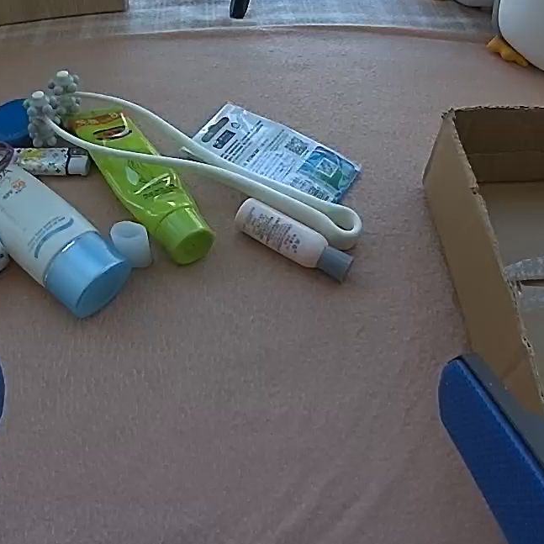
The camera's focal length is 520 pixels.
Suppose the picture is mirrored left-to-right. Is the small pale blue cap at (87,272) then to the right or left of the green cap at (185,234)?
Right

Going by the picture, should the small pale blue cap at (87,272) be shifted left or right to make it less off-centre?
Right

A cursor meant for the grey cap at (335,261) was placed on the green cap at (185,234) by mistake. Which direction, as seen in this photo, corrects it: left or right?
Right

